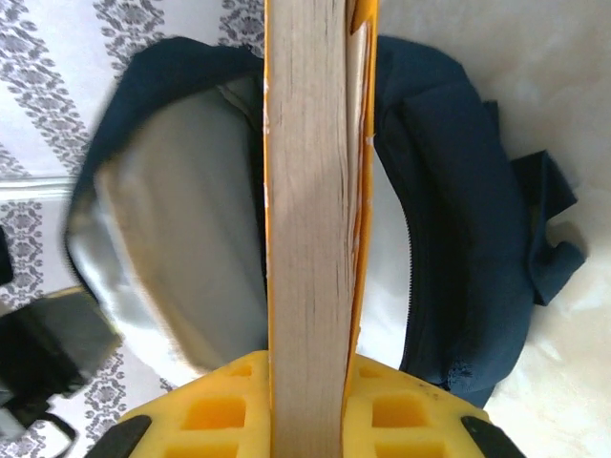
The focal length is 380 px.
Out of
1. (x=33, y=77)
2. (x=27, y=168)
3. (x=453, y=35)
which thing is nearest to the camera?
(x=453, y=35)

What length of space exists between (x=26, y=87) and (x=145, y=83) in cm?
41.5

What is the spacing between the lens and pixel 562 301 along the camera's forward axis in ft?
0.596

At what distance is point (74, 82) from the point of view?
1.659ft

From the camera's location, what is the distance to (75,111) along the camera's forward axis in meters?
0.568

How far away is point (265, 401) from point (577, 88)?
18.7 cm

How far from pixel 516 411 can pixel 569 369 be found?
0.163 feet

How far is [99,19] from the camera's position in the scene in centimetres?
41.4

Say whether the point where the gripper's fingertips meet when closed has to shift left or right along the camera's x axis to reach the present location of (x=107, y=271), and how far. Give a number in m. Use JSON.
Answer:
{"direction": "left", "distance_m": 0.105}

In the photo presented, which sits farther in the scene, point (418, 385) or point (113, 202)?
point (113, 202)

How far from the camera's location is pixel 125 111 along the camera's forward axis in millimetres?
207

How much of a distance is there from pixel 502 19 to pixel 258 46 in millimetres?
366

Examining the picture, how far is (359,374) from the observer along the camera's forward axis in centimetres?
7.8

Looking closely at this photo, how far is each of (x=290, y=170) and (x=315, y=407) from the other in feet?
0.131

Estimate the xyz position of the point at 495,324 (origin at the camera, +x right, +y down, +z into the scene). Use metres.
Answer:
(0.086, 0.041, 0.168)

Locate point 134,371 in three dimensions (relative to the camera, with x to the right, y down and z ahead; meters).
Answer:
(-0.340, 0.275, 0.738)

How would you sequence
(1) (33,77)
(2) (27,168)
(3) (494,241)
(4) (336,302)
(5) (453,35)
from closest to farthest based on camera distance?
(4) (336,302)
(3) (494,241)
(5) (453,35)
(1) (33,77)
(2) (27,168)

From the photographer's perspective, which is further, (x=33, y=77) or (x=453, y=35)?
(x=33, y=77)

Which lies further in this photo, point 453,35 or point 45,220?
point 45,220

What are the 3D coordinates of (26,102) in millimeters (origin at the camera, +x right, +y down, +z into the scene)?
(-399, -186, 530)

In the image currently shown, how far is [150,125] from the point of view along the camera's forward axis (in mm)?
211

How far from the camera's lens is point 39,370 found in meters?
0.234

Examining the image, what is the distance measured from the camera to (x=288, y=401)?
2.44 inches

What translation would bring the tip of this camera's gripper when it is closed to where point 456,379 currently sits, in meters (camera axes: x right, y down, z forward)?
(0.072, 0.035, 0.085)

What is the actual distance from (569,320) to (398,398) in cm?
15.7

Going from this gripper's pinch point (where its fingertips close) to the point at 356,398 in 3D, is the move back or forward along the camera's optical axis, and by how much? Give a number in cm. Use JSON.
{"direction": "back", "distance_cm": 2.4}

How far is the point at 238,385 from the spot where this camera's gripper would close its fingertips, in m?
0.025
